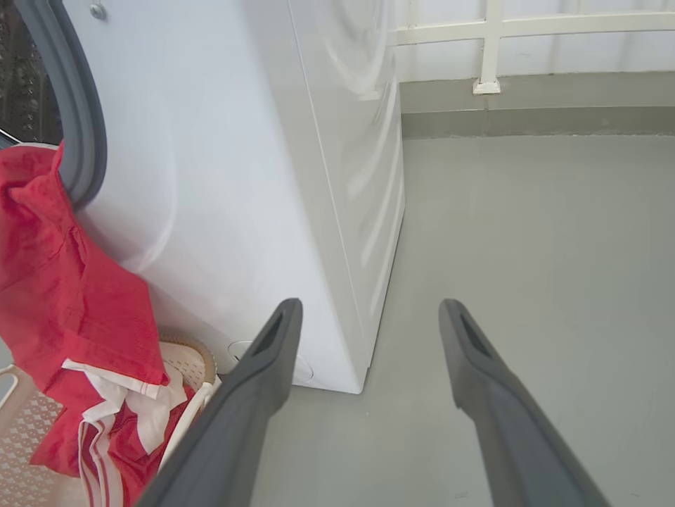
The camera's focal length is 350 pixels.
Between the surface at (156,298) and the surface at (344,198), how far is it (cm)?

21.7

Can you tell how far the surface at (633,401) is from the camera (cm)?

34.6

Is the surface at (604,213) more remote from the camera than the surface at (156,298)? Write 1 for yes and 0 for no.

1

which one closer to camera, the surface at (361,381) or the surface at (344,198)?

surface at (344,198)

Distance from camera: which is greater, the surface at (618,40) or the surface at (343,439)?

surface at (618,40)

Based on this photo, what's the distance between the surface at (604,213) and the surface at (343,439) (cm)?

58.0

